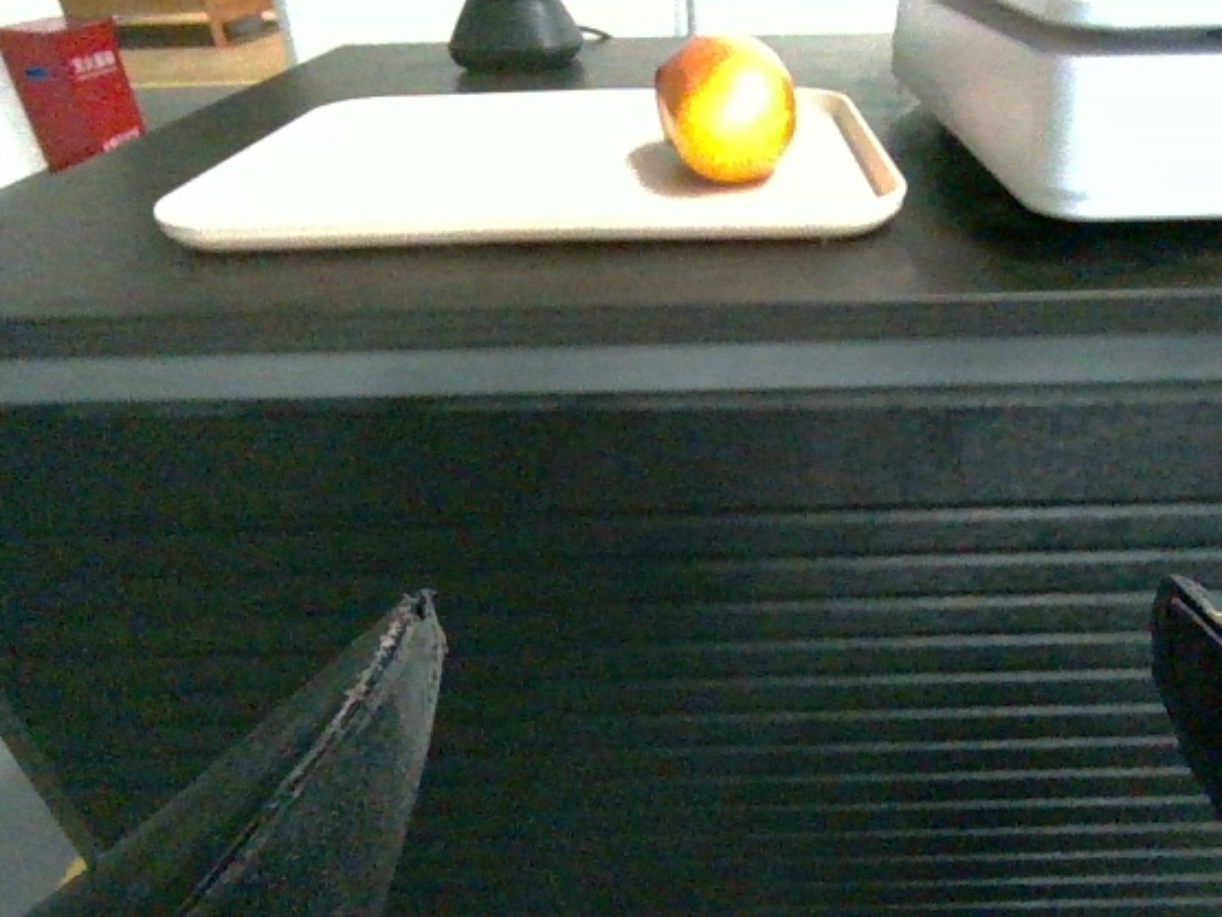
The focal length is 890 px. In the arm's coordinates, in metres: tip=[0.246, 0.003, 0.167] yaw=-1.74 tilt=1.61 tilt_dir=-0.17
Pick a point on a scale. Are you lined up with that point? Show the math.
Scale: at (1157, 124)
Where the gripper would land if it went straight down: (775, 900)
Error right in the picture ≈ 0.139 m
Error up in the picture ≈ 0.222 m
Picture right, in the arm's axes = (cos(yaw), sin(yaw)) = (cos(-1.74), sin(-1.74)) = (-0.168, -0.986)
Picture up, in the arm's axes = (-sin(yaw), cos(yaw)) = (0.986, -0.168)
Move = error right · picture right + error up · picture up = 0.139 · (-0.168, -0.986) + 0.222 · (0.986, -0.168) = (0.196, -0.174) m
Target = tip + move = (0.246, 0.003) + (0.196, -0.174) = (0.442, -0.171) m
Distance to move = √(0.196² + (-0.174)²) = 0.262 m
Lined up (within 0.02 m)? 0.262 ≥ 0.02, so no
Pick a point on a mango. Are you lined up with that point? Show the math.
Mango: at (724, 111)
Where the gripper would land if it went straight down: (775, 900)
Error right in the picture ≈ -0.002 m
Error up in the picture ≈ 0.307 m
Picture right, in the arm's axes = (cos(yaw), sin(yaw)) = (cos(-1.74), sin(-1.74)) = (-0.168, -0.986)
Picture up, in the arm's axes = (-sin(yaw), cos(yaw)) = (0.986, -0.168)
Move = error right · picture right + error up · picture up = -0.002 · (-0.168, -0.986) + 0.307 · (0.986, -0.168) = (0.303, -0.050) m
Target = tip + move = (0.246, 0.003) + (0.303, -0.050) = (0.549, -0.047) m
Distance to move = √(0.303² + (-0.050)²) = 0.307 m
Lined up (within 0.02 m)? 0.307 ≥ 0.02, so no
